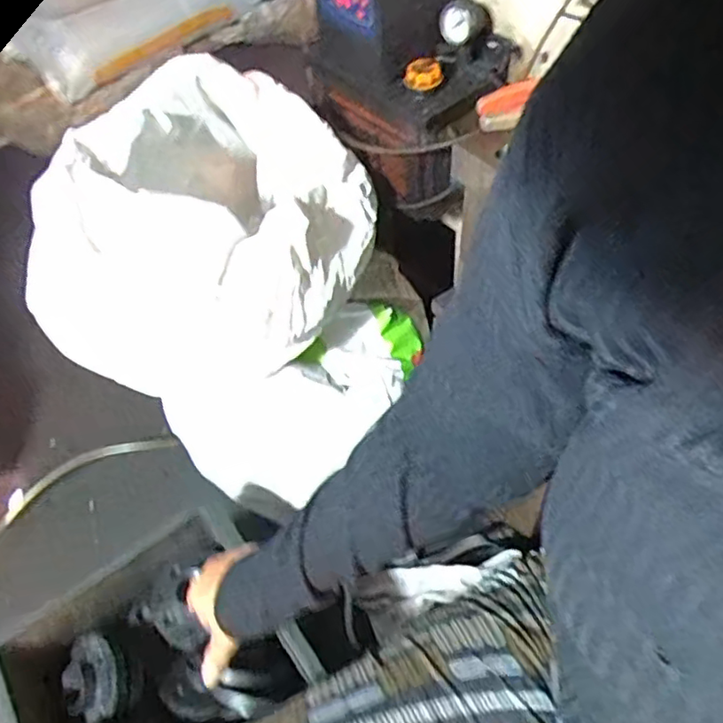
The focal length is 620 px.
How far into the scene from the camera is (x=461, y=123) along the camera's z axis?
71.4cm

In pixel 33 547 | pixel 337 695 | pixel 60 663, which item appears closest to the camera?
pixel 337 695

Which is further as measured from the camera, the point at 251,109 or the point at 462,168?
the point at 251,109

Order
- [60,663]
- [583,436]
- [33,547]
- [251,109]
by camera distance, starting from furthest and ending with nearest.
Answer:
[33,547]
[251,109]
[60,663]
[583,436]

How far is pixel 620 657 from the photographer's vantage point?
228 mm

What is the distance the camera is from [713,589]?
18.2 centimetres

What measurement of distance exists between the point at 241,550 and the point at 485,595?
22.6 centimetres

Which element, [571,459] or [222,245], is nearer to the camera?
[571,459]

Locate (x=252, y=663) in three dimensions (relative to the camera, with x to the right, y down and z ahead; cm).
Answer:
(-10.3, 28.6, 58.4)

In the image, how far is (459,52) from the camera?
2.306 feet

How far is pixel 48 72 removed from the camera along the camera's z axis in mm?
2028

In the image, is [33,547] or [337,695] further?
[33,547]

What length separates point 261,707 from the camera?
55.5 centimetres

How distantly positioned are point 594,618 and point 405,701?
22.6 cm

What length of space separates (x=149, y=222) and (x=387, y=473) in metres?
0.350

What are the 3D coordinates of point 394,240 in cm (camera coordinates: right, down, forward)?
(5.4, -19.8, 100.8)

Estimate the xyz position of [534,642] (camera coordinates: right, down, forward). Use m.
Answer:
(0.123, 0.200, 0.438)

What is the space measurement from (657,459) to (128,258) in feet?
1.762

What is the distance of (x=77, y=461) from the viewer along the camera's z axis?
0.953 meters

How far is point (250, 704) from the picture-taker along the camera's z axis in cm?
55.2

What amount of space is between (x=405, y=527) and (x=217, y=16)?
230.6cm

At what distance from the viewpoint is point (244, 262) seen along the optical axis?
0.681 metres

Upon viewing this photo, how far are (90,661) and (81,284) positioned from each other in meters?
0.388
